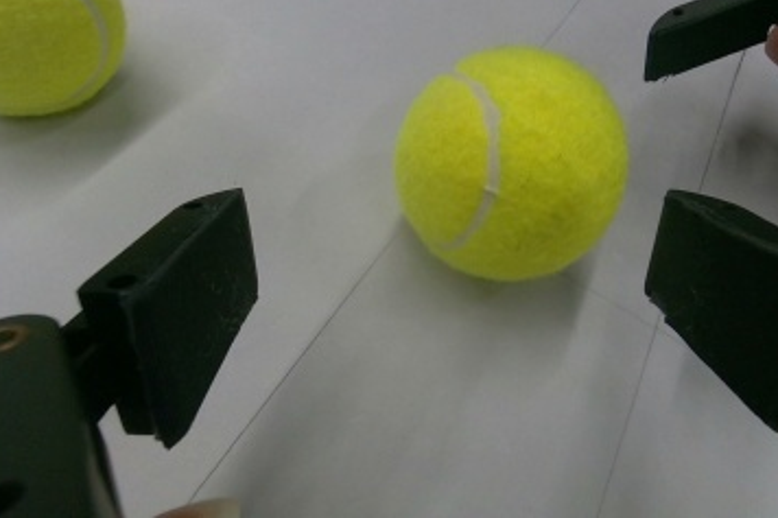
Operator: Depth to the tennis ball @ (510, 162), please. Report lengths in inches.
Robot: Depth: 4.4 inches.
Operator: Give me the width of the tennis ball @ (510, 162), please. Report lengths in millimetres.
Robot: About 61 millimetres.
